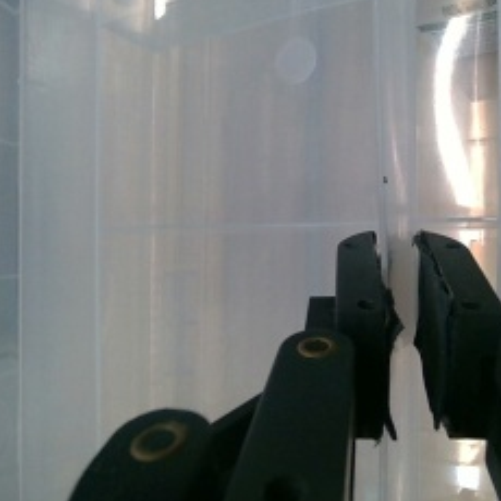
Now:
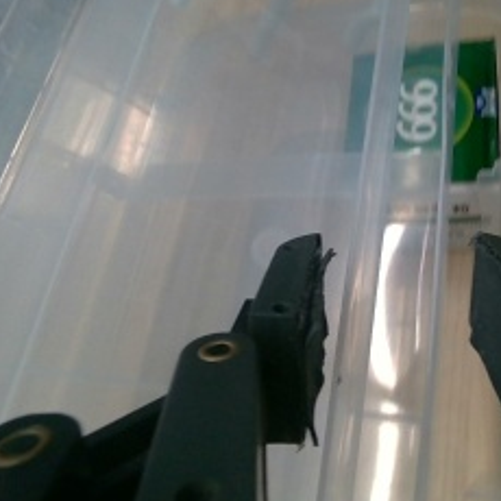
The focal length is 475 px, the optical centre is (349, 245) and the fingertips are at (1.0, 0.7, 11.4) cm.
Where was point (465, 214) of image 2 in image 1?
out of view
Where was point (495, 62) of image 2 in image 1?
out of view
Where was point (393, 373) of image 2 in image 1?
[471, 188]
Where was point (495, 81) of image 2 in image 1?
out of view
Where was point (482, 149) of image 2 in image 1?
out of view
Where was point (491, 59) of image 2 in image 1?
out of view
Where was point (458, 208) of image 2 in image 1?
out of view
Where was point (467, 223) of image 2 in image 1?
out of view
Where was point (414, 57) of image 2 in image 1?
out of view
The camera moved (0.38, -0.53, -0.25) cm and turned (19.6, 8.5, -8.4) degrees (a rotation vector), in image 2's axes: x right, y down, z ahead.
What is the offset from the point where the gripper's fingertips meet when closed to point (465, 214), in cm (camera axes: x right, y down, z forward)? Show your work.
Same point in image 1: out of view, so can't triangulate
Depth by eye ~ 23.2 cm
Right of the camera = (x - centre x) * depth / focal length = (465 - 349) * 23.2 / 475 = 5.7 cm
Down from the camera = (y - centre y) * depth / focal length = (214 - 245) * 23.2 / 475 = -1.5 cm
Offset = (right, down, depth) - fingertips = (5.7, -1.5, 23.2) - (1.0, 0.7, 11.4) = (4.7, -2.2, 11.8) cm
Between the fingers? no
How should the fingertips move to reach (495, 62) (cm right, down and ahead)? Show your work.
Same point in image 1: out of view, so can't triangulate
Depth by eye ~ 23.1 cm
Right of the camera = (x - centre x) * depth / focal length = (495 - 349) * 23.1 / 475 = 7.1 cm
Down from the camera = (y - centre y) * depth / focal length = (62 - 245) * 23.1 / 475 = -8.9 cm
Offset = (right, down, depth) - fingertips = (7.1, -8.9, 23.1) - (1.0, 0.7, 11.4) = (6.1, -9.6, 11.7) cm
Between the fingers? no
